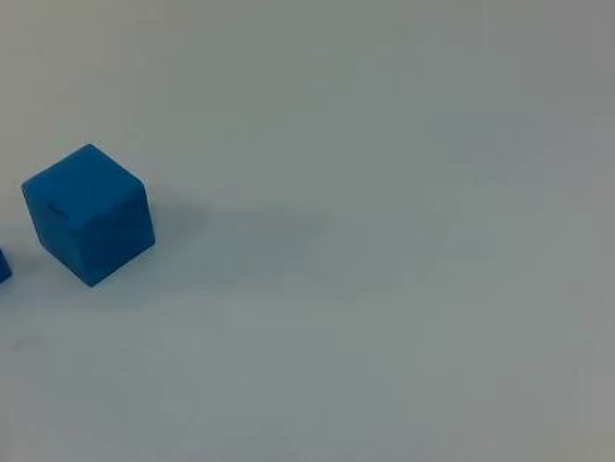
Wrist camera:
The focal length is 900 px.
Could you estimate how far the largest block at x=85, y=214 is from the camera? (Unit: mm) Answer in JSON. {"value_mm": 477}
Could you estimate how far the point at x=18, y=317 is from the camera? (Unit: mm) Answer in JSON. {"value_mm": 491}
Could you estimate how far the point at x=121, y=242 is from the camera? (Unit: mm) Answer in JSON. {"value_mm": 504}
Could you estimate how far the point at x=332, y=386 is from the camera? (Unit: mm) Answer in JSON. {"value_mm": 458}
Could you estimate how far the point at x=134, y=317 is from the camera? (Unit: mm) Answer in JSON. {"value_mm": 490}
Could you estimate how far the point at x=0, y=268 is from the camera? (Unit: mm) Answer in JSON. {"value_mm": 502}
